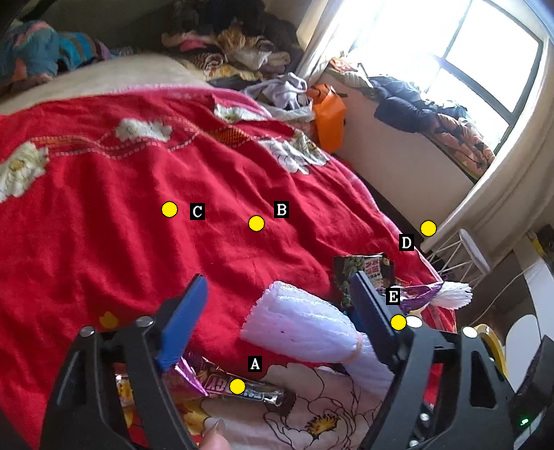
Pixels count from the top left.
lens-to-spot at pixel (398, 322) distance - 7.1 centimeters
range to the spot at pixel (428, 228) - 126.9 centimeters
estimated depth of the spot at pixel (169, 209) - 18.1 centimeters
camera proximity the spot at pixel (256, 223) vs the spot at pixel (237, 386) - the spot at pixel (237, 386)
